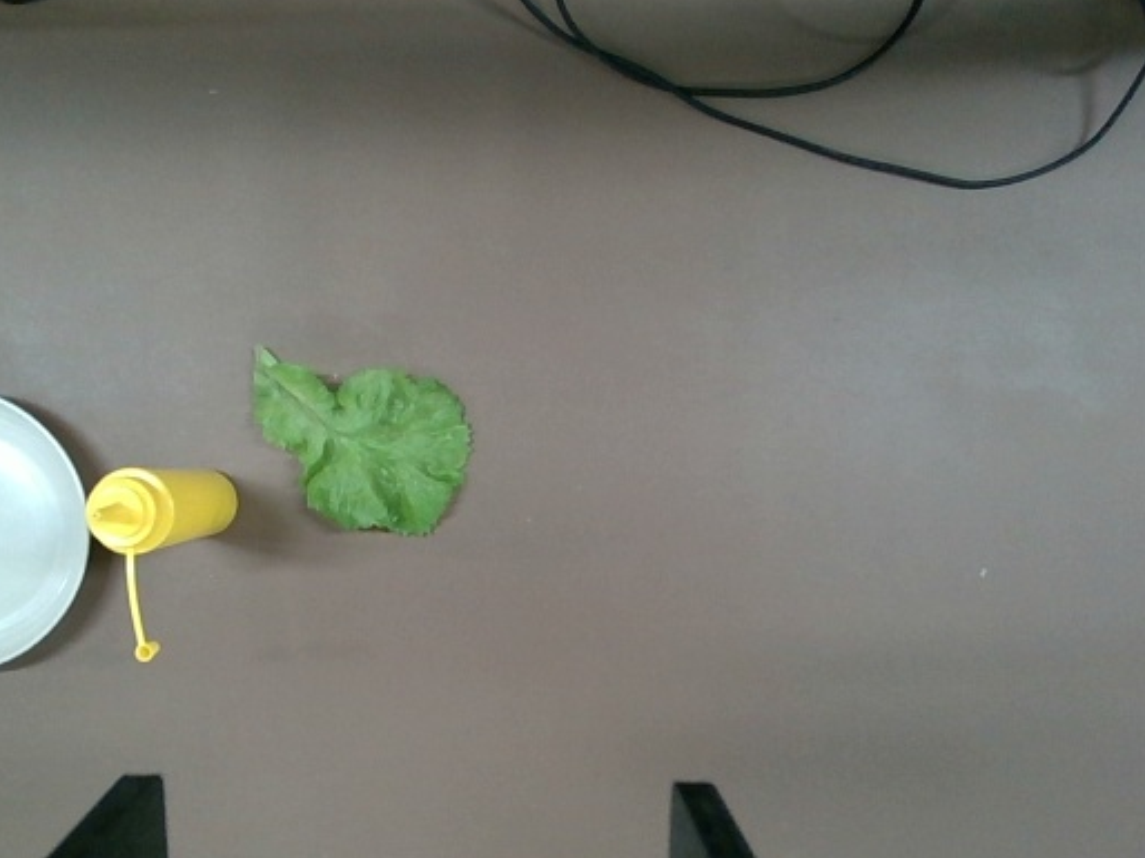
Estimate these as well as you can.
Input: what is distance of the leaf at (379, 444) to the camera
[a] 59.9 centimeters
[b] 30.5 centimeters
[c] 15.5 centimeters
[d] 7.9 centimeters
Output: [a]
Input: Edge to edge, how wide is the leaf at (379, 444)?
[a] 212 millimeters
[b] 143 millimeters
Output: [b]
